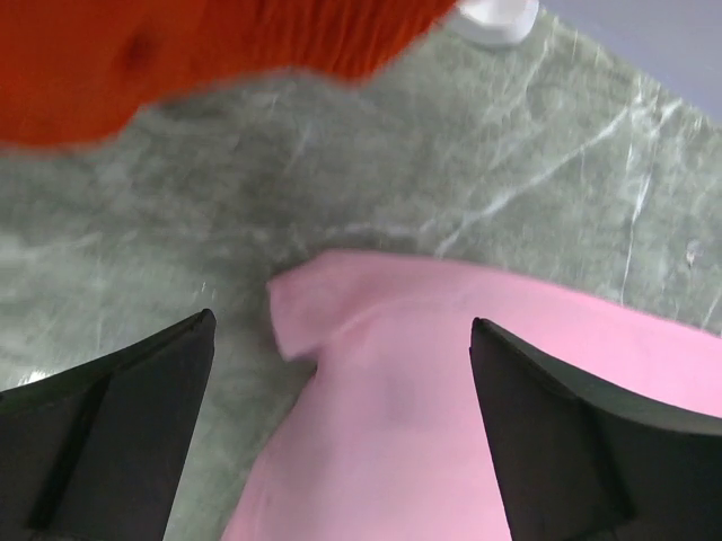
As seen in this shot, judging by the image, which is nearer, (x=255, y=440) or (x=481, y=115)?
(x=255, y=440)

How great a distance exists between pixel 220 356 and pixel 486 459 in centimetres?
16.8

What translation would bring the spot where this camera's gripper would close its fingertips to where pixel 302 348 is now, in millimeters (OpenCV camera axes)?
(-23, 21, 79)

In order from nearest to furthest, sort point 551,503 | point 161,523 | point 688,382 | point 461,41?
point 551,503 < point 161,523 < point 461,41 < point 688,382

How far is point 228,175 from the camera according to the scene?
213mm

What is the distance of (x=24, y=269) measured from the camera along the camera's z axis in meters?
0.192

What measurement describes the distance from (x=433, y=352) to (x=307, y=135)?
136 millimetres

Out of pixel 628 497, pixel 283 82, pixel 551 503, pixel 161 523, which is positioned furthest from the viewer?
pixel 283 82

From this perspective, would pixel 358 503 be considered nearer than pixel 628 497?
No

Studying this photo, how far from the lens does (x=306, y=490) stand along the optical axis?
0.769ft

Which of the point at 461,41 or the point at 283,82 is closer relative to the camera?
the point at 283,82

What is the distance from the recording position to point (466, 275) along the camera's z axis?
253 millimetres

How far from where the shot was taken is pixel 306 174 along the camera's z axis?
0.733ft

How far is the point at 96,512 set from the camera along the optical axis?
84 millimetres

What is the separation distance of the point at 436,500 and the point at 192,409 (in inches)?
7.23

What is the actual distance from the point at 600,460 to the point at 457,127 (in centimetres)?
20.9

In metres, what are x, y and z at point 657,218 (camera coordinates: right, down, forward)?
(0.197, -0.037, 0.290)

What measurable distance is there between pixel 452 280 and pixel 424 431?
0.288 feet

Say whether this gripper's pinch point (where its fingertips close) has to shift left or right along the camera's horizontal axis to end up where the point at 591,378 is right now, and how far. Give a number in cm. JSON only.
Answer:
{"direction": "right", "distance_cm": 5.5}

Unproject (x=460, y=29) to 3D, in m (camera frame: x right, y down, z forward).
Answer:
(0.054, -0.131, 0.235)

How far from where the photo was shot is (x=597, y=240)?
27.7 centimetres

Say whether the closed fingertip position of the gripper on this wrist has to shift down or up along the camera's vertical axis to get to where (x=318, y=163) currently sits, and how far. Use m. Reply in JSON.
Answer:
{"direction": "up", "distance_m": 0.073}

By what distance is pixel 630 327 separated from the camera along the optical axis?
289 mm

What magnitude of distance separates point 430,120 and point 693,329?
0.240m

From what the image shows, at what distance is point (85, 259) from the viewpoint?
19.8cm

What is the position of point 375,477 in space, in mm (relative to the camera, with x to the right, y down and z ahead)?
(9, 114, 245)

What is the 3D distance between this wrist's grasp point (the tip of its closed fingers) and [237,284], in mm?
88
